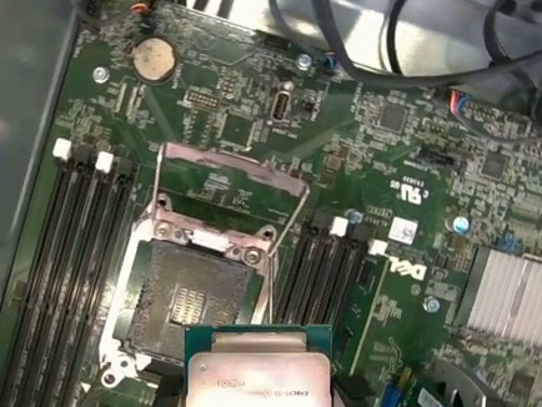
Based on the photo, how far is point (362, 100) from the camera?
25.6cm

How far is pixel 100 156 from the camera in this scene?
22.2 centimetres

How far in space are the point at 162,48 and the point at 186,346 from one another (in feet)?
0.493

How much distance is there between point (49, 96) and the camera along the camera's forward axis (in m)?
0.228

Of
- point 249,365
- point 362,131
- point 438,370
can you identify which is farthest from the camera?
point 362,131

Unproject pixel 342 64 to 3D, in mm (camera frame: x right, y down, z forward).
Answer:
(32, -63, 228)

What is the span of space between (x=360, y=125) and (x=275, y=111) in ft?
0.152

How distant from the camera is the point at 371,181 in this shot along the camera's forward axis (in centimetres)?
25.8

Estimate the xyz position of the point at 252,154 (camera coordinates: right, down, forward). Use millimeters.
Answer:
(-9, -25, 250)

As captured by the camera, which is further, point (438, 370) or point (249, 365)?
point (438, 370)

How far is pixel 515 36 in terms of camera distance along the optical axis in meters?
0.277

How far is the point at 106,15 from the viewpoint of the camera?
0.237m

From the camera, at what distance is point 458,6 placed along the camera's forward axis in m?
0.274

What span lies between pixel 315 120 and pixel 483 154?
0.090 metres

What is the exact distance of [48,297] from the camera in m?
0.237

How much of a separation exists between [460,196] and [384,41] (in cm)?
9.1

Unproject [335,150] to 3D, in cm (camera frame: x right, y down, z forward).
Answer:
(3.2, -2.7, 25.5)

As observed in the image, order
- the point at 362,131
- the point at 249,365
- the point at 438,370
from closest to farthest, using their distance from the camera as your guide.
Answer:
the point at 249,365 < the point at 438,370 < the point at 362,131

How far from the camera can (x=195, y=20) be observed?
9.58 inches

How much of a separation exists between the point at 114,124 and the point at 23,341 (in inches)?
4.69

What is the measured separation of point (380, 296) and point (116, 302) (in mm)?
135

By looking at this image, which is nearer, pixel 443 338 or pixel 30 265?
pixel 30 265
